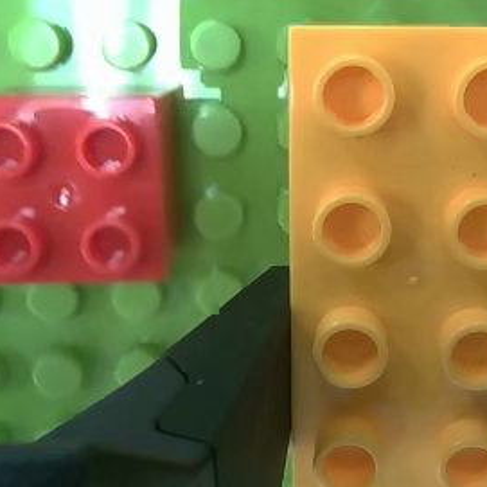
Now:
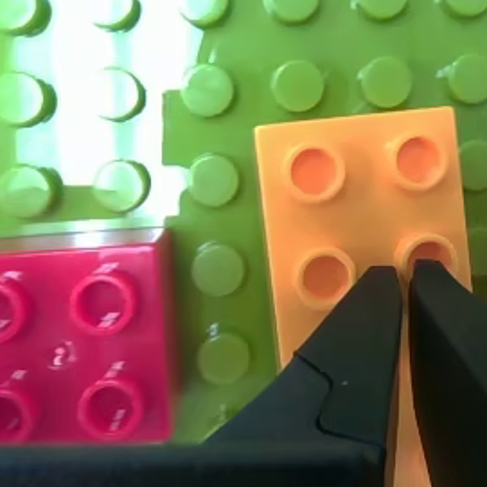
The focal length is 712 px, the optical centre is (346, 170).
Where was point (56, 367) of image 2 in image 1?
[62, 206]
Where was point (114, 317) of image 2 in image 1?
[117, 164]
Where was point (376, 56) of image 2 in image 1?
out of view
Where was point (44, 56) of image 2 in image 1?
out of view
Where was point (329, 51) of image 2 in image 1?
out of view
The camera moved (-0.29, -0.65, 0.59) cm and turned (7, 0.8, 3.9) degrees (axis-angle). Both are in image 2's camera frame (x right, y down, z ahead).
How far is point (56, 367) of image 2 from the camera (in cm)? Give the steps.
Match in image 1: (62, 206)
Lens distortion: small
Without the rotation = (62, 206) rotated by (-7, -0.8, -3.9) degrees = (52, 315)
Disparity in y = 315 − 367 = -52 px
Pixels from centre = 315 − 170 = 145 px
Depth = (focal length × move down − pixels from centre × move ahead) ÷ disparity = (712 × (-0.65) − 145 × 0.59) ÷ (-52) = (-462.8 − 85.55) ÷ (-52) = -548.35 ÷ (-52) = 10.5 cm
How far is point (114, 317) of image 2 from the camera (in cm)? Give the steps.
Match in image 1: (117, 164)
Lens distortion: small
Without the rotation = (117, 164) rotated by (-7, -0.8, -3.9) degrees = (107, 268)
Disparity in y = 268 − 317 = -49 px
Pixels from centre = 268 − 170 = 98 px
Depth = (focal length × move down − pixels from centre × move ahead) ÷ disparity = (712 × (-0.65) − 98 × 0.59) ÷ (-49) = (-462.8 − 57.82) ÷ (-49) = -520.62 ÷ (-49) = 10.6 cm
